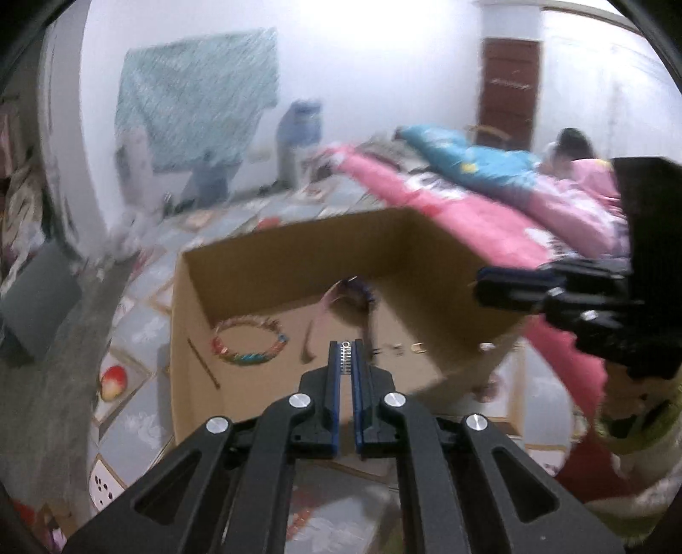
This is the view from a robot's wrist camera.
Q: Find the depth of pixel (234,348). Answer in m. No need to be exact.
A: Somewhere near 0.28 m.
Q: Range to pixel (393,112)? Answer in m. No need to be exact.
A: 2.00 m.
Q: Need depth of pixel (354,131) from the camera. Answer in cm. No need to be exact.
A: 200 cm, roughly.
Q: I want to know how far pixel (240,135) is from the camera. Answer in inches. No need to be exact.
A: Pixel (240,135) sits about 67 in away.
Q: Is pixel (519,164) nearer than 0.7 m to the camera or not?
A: No
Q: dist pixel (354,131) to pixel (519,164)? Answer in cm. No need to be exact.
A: I get 151 cm.
